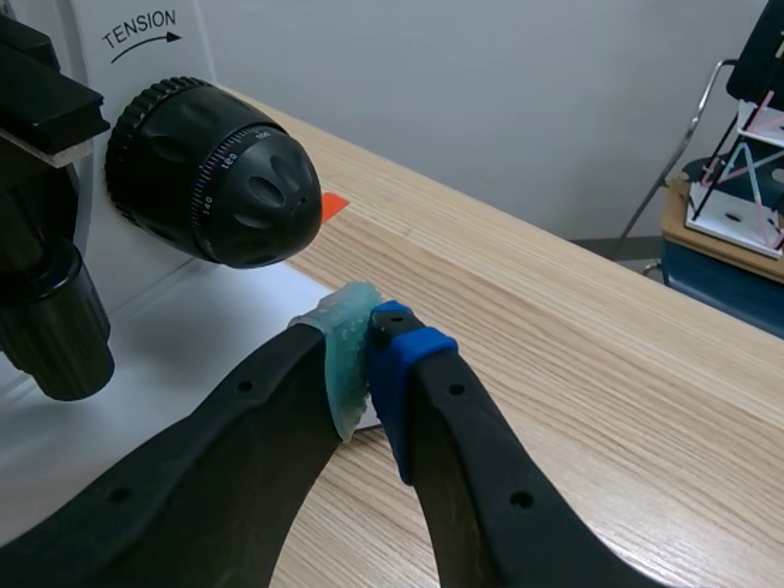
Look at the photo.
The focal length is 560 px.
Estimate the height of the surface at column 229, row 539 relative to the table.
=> approx. 6.1 in
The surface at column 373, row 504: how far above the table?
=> approx. 0.0 in
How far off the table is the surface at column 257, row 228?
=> approx. 5.1 in
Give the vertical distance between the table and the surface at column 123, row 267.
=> approx. 3.5 in
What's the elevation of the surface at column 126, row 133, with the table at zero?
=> approx. 5.7 in
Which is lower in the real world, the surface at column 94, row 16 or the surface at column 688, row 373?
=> the surface at column 688, row 373
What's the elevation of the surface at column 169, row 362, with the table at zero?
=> approx. 2.4 in
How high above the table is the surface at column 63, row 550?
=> approx. 7.0 in
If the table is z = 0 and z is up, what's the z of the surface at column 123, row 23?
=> approx. 6.7 in
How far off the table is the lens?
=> approx. 9.5 in
